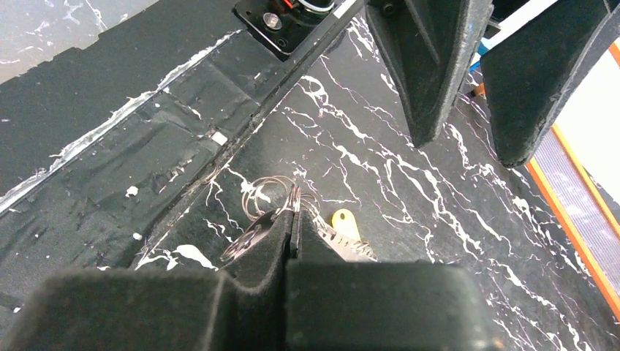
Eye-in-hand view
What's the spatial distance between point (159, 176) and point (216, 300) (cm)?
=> About 20.1 centimetres.
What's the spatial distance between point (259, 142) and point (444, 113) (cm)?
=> About 16.4 centimetres.
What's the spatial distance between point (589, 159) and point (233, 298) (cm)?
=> About 81.8 centimetres.
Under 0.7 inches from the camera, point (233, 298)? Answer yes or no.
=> No.
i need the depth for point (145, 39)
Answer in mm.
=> About 244 millimetres.
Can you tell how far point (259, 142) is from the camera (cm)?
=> About 26.5 centimetres.
